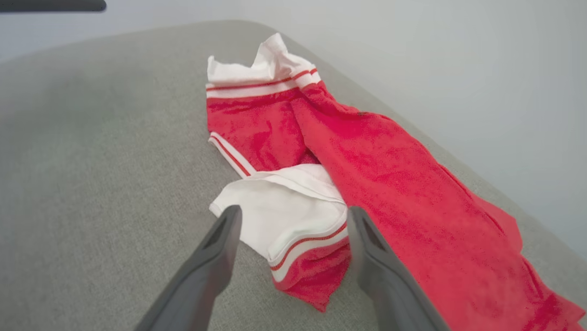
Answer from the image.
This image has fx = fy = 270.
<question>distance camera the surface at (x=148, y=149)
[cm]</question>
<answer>I'd estimate 25.9 cm.</answer>
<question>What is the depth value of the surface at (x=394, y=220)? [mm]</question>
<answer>It's 184 mm away.</answer>
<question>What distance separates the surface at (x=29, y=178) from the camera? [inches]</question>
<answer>I'd say 9.2 in.</answer>
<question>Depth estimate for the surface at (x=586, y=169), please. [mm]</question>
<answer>The surface at (x=586, y=169) sits about 356 mm away.</answer>
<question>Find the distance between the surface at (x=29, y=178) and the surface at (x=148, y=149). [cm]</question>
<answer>About 10.5 cm, straight-line.</answer>
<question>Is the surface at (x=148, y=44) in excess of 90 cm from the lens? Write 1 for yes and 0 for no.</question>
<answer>0</answer>
